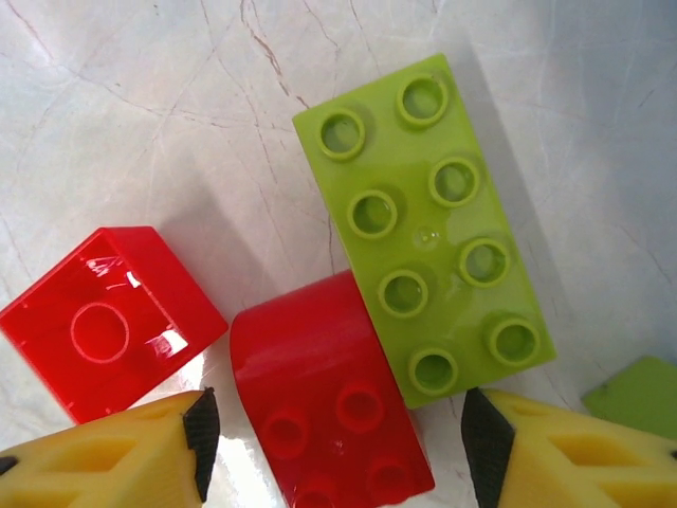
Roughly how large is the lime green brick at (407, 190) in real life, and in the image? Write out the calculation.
Real span ≈ 6.2 cm
Edges: (367, 85), (481, 384)
Span in the image = √((481 - 367)² + (384 - 85)²) = 320 px
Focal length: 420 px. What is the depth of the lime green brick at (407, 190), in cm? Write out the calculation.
Depth = focal length × real span / span in the image = 420 × 6.2 / 320 = 8.1 cm
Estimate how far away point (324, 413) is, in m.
0.09
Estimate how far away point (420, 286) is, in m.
0.08
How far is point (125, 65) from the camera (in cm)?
10.1
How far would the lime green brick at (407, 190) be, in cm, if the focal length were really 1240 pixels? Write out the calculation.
Depth = focal length × real span / span in the image = 1240 × 6.2 / 320 = 24.0 cm
